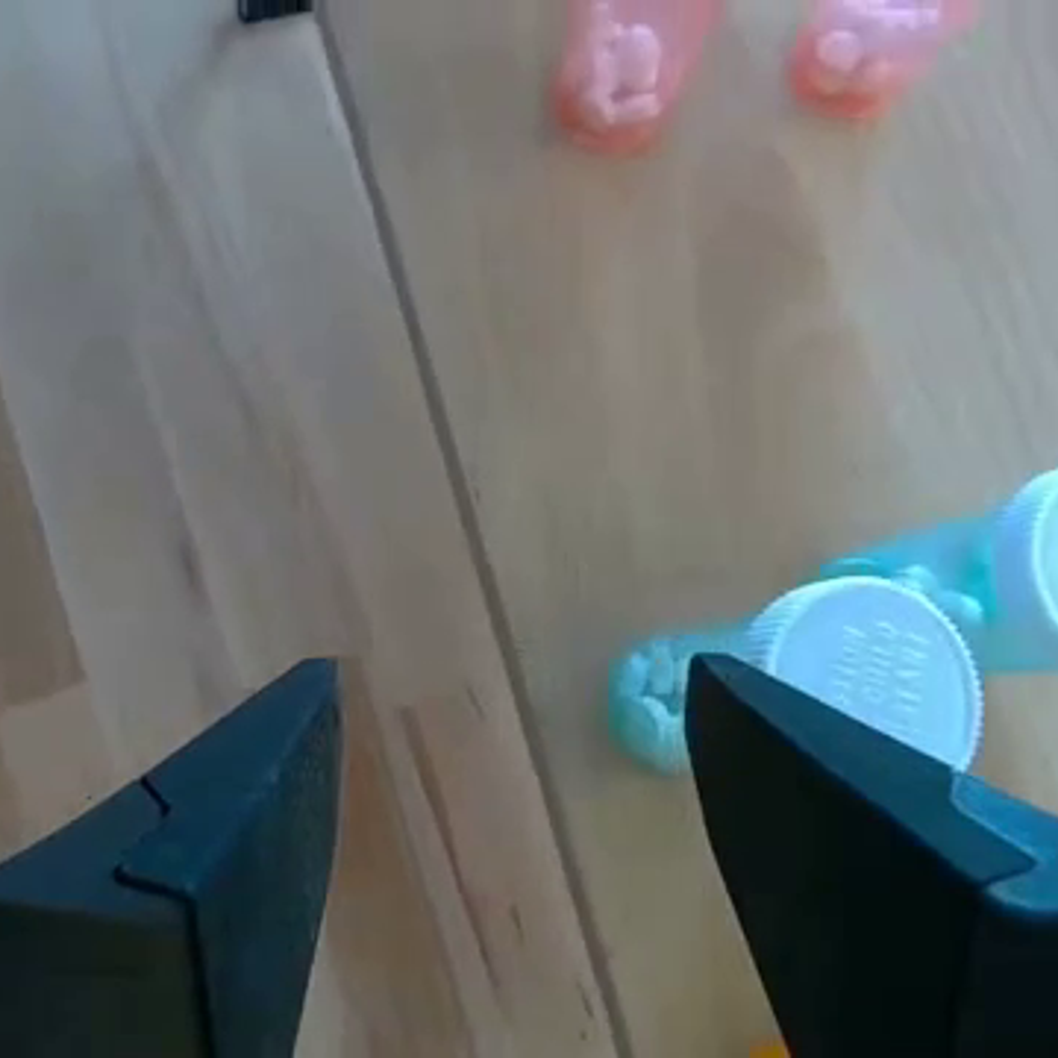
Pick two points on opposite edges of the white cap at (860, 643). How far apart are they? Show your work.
Actual size ≈ 2.4 cm
Edges: (776, 601), (979, 702)
Apparent size = √((979 − 776)² + (702 − 601)²) = 227 px
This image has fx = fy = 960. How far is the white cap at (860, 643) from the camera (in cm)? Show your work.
Distance = focal length × actual size / apparent size = 960 × 2.4 / 227 = 10.1 cm
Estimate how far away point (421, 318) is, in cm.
17.3
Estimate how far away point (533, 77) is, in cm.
18.2
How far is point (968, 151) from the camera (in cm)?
18.9
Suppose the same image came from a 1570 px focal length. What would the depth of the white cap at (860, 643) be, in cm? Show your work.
Distance = focal length × actual size / apparent size = 1570 × 2.4 / 227 = 16.6 cm
